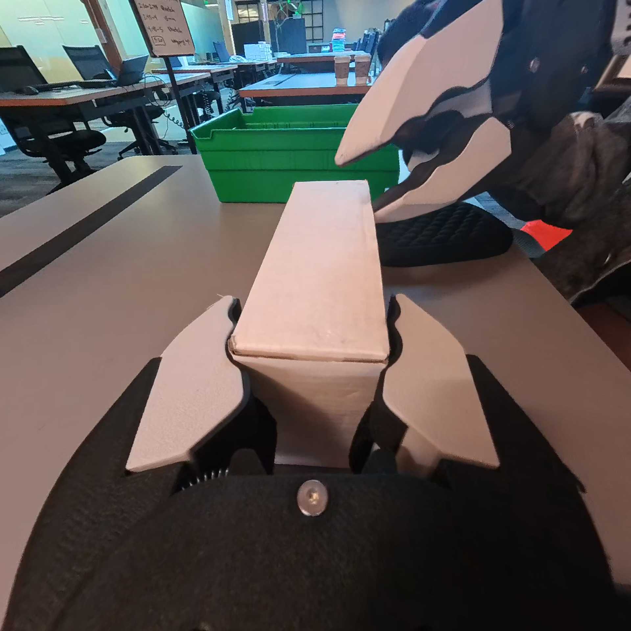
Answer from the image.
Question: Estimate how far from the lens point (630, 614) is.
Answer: around 104 mm

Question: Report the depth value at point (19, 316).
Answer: around 255 mm

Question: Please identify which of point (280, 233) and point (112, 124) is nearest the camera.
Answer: point (280, 233)

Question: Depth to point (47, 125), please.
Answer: around 1913 mm

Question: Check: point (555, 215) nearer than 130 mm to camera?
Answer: no

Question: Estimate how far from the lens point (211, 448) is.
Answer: around 64 mm

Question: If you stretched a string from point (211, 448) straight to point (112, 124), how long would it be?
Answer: around 4000 mm

